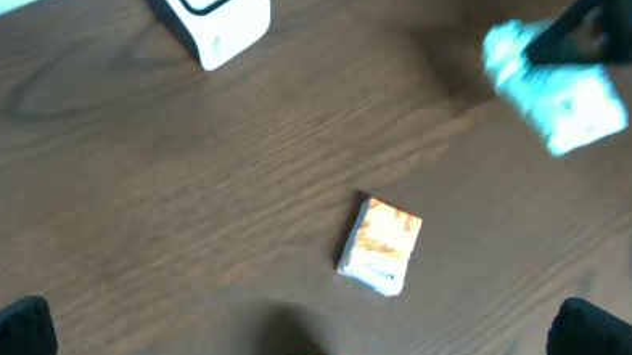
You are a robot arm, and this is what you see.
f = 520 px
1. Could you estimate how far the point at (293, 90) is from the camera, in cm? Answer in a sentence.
The camera sees the point at (293, 90) at a depth of 53.0 cm.
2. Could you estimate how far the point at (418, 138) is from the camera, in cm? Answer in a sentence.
The camera sees the point at (418, 138) at a depth of 54.1 cm.
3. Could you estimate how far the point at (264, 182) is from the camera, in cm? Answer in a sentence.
The camera sees the point at (264, 182) at a depth of 49.4 cm.
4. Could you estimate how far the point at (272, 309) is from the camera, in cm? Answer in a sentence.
The camera sees the point at (272, 309) at a depth of 46.2 cm.
